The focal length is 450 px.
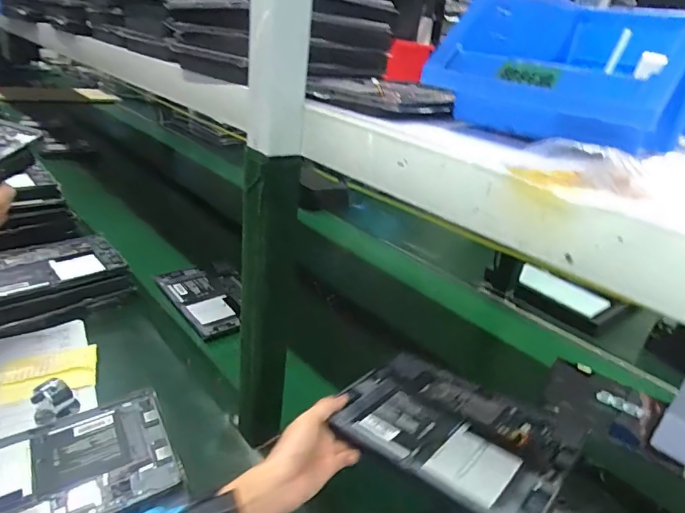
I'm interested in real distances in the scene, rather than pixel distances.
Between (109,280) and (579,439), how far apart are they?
0.903 meters

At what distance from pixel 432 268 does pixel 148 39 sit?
2.800ft

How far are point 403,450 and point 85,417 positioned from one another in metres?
0.445

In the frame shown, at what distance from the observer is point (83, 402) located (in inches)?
29.73

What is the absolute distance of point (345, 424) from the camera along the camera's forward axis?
1.676ft

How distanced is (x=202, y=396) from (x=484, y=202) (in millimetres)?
598

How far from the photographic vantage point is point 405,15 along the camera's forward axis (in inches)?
37.05

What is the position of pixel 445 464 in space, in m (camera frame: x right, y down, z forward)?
(0.104, 0.207, 0.448)

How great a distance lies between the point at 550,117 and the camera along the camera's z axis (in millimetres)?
369

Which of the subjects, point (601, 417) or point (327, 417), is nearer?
point (327, 417)

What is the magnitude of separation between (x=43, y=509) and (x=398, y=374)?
0.429 m

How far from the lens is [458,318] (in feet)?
3.462

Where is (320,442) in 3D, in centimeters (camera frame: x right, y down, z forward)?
(-2.3, 20.7, 50.6)

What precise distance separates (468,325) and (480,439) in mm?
583

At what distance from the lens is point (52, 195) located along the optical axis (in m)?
1.157

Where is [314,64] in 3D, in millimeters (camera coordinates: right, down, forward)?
(-35, -251, 599)

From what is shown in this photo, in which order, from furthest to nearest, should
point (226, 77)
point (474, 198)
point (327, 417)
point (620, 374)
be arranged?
1. point (620, 374)
2. point (226, 77)
3. point (327, 417)
4. point (474, 198)

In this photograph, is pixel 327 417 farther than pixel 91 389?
No

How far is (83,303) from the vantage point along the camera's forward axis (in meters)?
0.958

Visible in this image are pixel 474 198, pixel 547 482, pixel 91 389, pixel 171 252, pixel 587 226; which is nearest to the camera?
pixel 587 226

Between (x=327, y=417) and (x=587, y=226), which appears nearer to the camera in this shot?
(x=587, y=226)

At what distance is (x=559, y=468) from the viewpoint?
17.06 inches

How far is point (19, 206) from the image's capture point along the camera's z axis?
112.0 cm
